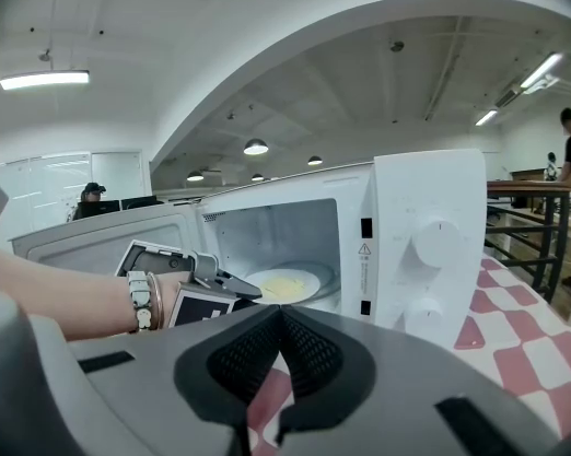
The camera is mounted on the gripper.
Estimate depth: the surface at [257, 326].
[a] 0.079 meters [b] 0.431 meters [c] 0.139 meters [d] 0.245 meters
a

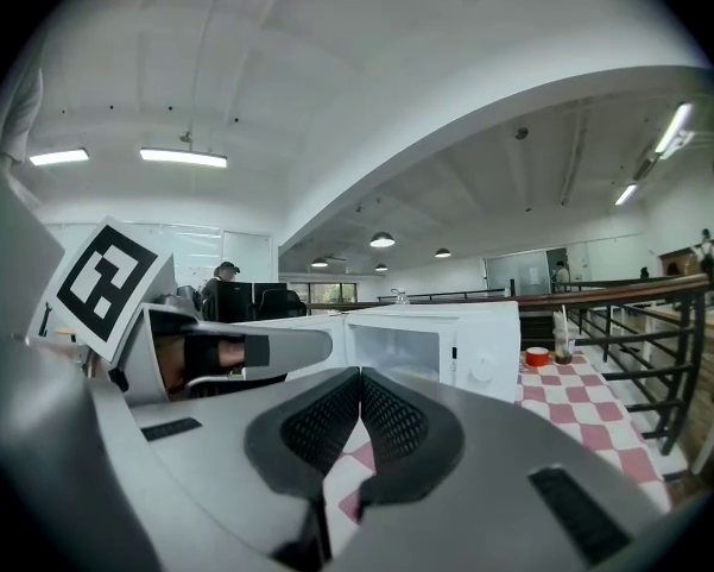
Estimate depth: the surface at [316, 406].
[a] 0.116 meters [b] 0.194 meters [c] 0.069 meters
c

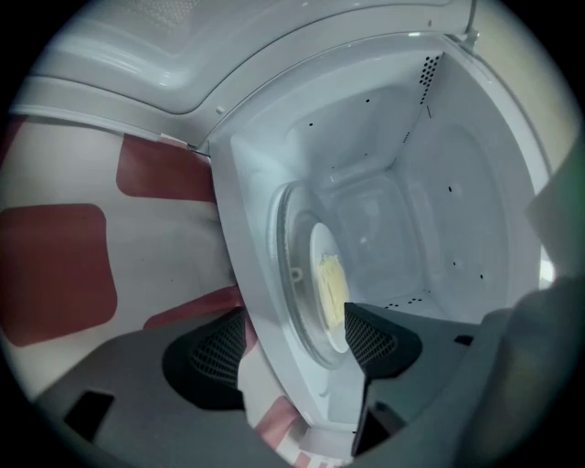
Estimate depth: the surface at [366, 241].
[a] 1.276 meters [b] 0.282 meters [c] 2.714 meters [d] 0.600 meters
b

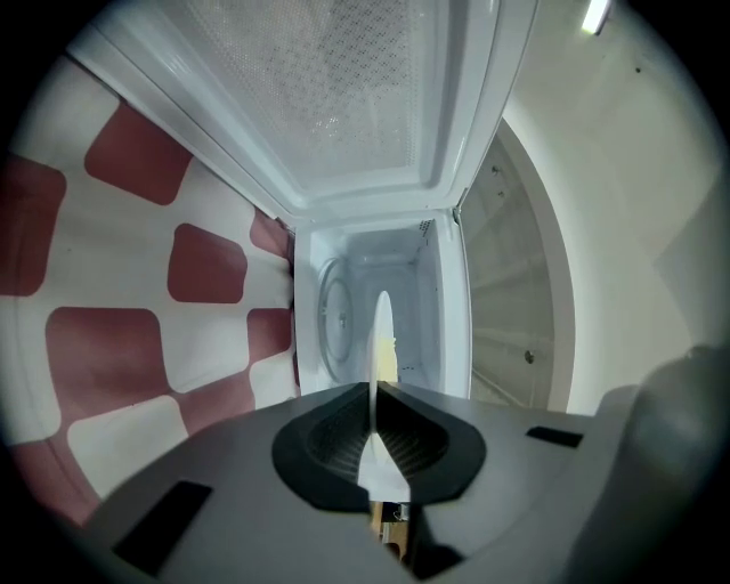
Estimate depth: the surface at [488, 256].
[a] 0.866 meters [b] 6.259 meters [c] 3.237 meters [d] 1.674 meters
c

